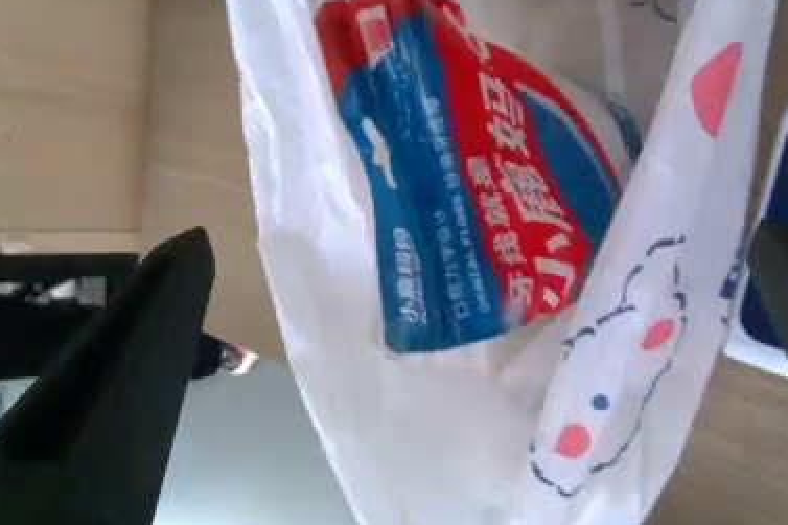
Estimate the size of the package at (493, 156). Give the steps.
True size ≈ 13.5 cm
Endpoints: (462, 12), (530, 321)
Size in pixels = √((530 - 462)² + (321 - 12)²) = 316 px
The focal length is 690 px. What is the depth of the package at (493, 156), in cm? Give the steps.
Distance = focal length · true size / size in pixels = 690 · 13.5 / 316 = 29.5 cm
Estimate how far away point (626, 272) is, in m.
0.217
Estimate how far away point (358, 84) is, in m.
0.269
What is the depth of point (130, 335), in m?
0.096
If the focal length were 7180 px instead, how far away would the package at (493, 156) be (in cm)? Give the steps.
Distance = focal length · true size / size in pixels = 7180 · 13.5 / 316 = 306.7 cm
